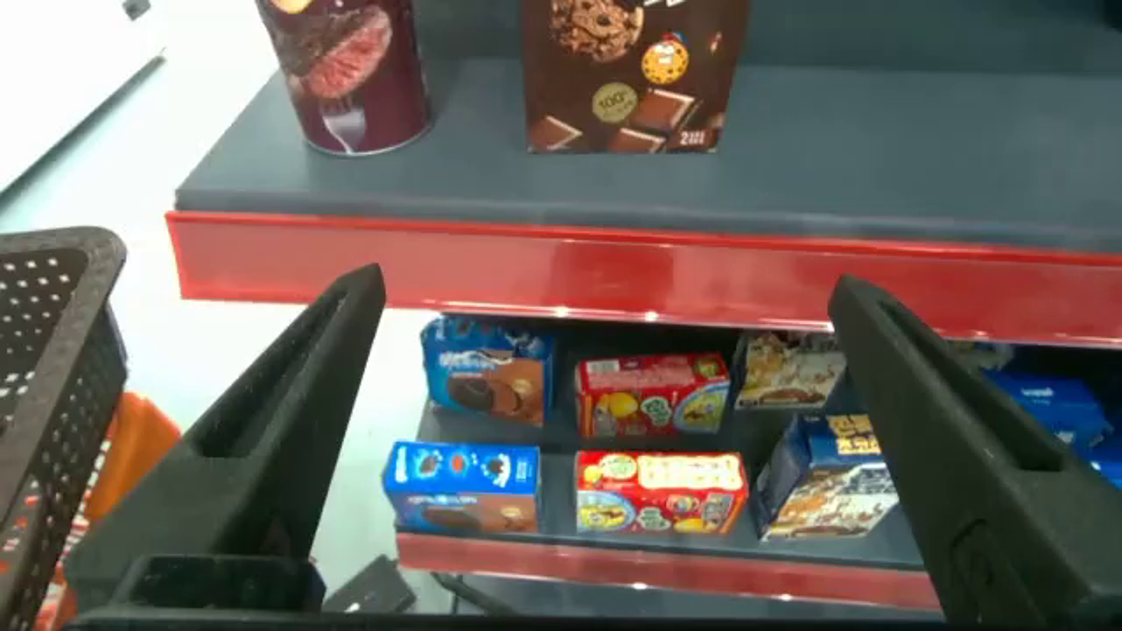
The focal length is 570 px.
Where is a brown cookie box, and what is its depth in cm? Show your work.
Position in the image: (628, 58)
Edge pixels: (526, 77), (731, 77)
Size in the image = 731 - 526 = 205 px
Actual size: about 8.4 cm
Distance from the camera = focal length * actual size / size in the image = 570 * 8.4 / 205 = 23.4 cm
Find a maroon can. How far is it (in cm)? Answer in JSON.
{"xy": [344, 41], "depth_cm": 22.6}
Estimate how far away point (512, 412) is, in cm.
60.0
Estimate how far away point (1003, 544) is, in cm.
7.5
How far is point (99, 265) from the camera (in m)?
0.303
